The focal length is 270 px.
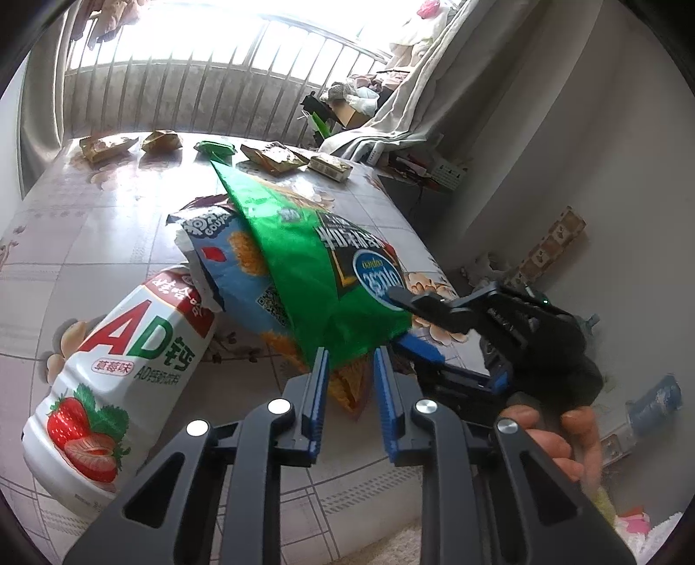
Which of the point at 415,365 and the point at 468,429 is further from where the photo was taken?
the point at 415,365

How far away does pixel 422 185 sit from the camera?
3.391ft

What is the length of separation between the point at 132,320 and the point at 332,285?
117mm

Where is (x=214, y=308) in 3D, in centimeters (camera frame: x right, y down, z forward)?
(-8.0, 0.9, 14.7)

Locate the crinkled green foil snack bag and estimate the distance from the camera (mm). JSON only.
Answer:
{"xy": [303, 260], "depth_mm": 160}

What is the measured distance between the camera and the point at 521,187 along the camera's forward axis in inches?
45.86

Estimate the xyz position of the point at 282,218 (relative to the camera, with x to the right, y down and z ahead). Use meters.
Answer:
(-0.043, -0.050, 0.170)

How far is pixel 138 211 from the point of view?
217mm

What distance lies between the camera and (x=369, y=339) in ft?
0.563

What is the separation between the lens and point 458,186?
1.256 m

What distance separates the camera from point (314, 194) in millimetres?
391

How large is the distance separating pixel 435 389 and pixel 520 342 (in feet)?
0.274

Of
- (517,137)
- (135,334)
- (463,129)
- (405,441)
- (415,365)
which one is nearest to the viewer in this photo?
(405,441)

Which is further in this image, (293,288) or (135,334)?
(293,288)

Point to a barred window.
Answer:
(208,57)

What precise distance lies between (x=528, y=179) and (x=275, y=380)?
1.572 m

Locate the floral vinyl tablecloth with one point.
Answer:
[108,217]

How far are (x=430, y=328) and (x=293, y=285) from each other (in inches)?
7.38

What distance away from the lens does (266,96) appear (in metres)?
1.496

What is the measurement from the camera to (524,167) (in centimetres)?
103.9

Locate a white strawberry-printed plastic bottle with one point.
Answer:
(117, 373)
